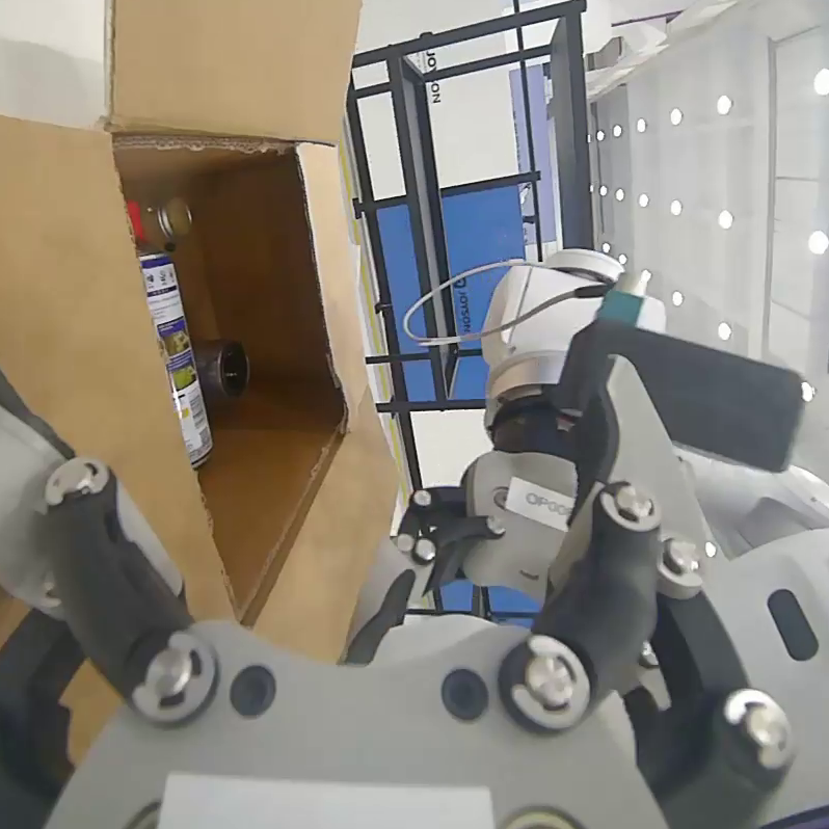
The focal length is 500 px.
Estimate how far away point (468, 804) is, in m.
0.05
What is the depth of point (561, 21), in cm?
91.2
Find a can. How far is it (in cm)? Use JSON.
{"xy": [156, 265], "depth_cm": 33.1}
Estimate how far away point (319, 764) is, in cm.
5.0
